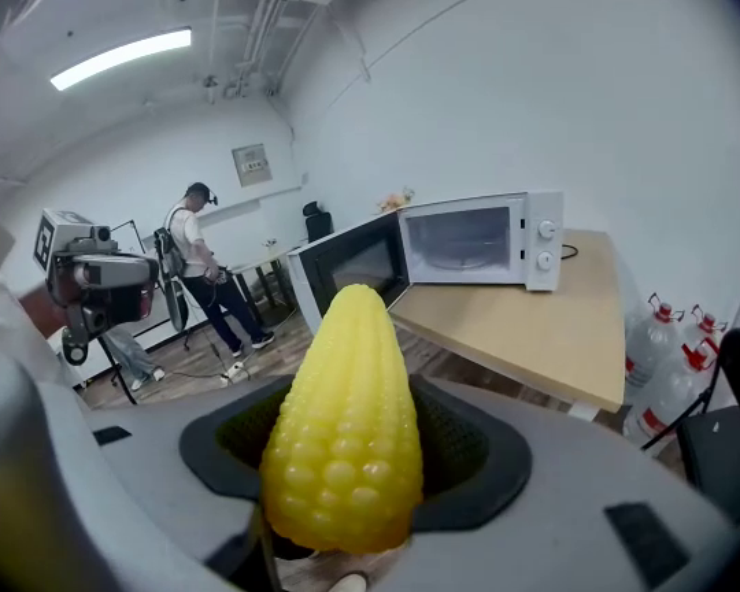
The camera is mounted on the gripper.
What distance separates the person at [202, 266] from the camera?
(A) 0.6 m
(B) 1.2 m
B
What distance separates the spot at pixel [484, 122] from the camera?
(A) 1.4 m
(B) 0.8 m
B
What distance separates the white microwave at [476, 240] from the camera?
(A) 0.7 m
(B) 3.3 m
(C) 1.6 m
A
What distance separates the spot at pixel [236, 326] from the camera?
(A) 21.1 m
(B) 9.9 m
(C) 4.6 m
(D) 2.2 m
D
